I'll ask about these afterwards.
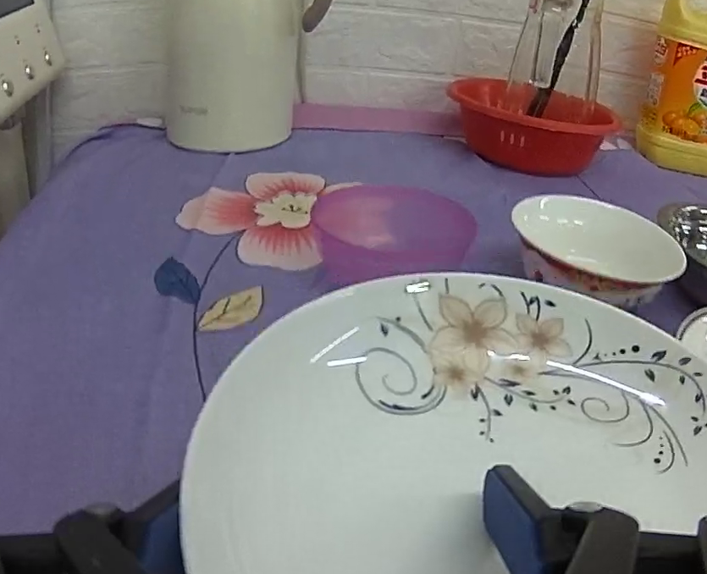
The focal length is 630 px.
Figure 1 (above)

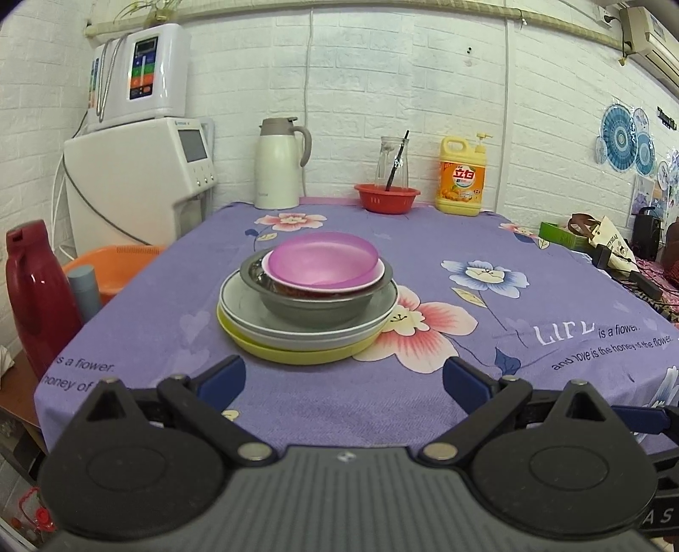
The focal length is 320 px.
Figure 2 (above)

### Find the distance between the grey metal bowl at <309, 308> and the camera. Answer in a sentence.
The grey metal bowl at <309, 308> appears at a camera distance of 250 mm.

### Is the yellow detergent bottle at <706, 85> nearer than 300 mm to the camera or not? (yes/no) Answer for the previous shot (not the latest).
No

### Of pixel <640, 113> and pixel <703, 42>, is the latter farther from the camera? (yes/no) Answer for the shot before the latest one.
No

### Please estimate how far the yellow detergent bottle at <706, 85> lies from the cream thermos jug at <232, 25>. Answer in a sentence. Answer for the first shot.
Measured point to point, the yellow detergent bottle at <706, 85> and the cream thermos jug at <232, 25> are 519 mm apart.

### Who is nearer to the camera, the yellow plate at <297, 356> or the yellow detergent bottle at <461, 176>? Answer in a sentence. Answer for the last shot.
Weighing the yellow plate at <297, 356> against the yellow detergent bottle at <461, 176> for camera distance, the nearer is the yellow plate.

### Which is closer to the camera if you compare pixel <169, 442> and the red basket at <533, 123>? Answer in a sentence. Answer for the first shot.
For pixel <169, 442> versus the red basket at <533, 123>, closer to the camera is pixel <169, 442>.

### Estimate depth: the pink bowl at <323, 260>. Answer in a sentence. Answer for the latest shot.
The depth at the pink bowl at <323, 260> is 294 mm.

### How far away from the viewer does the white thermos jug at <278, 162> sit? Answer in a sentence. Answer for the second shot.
Along the camera's viewing axis, the white thermos jug at <278, 162> is 784 mm out.

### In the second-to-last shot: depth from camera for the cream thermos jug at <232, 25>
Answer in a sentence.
The cream thermos jug at <232, 25> appears at a camera distance of 533 mm.

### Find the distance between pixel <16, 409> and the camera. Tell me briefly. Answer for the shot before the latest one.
The camera is separated from pixel <16, 409> by 273 mm.

